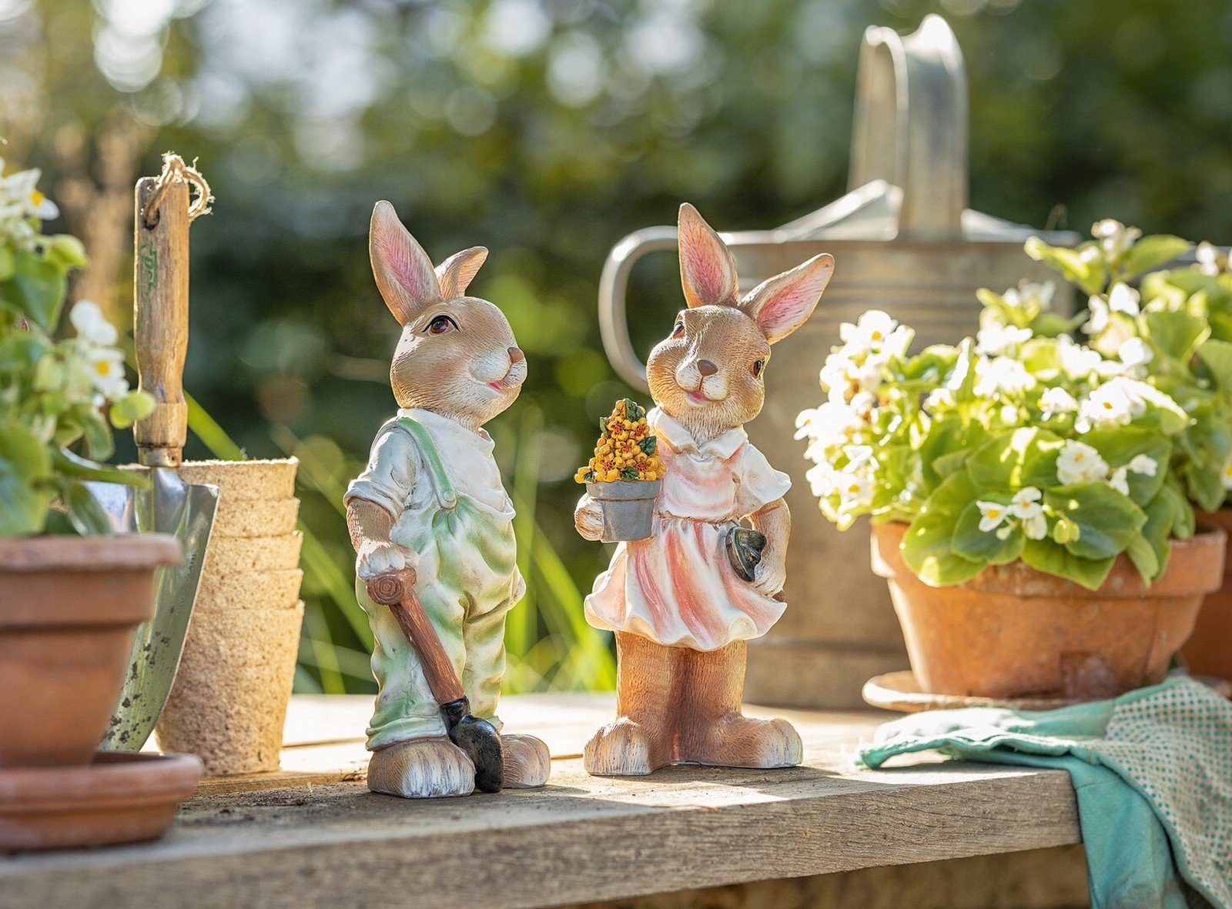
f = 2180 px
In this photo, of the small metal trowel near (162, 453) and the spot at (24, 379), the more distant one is the small metal trowel near (162, 453).
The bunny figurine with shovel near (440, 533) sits 0.909 m from the camera.
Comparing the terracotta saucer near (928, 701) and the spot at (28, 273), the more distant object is the terracotta saucer near (928, 701).
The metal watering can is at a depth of 1.204 m.
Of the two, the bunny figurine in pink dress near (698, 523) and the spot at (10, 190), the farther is the bunny figurine in pink dress near (698, 523).
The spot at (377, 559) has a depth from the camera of 0.876 m.
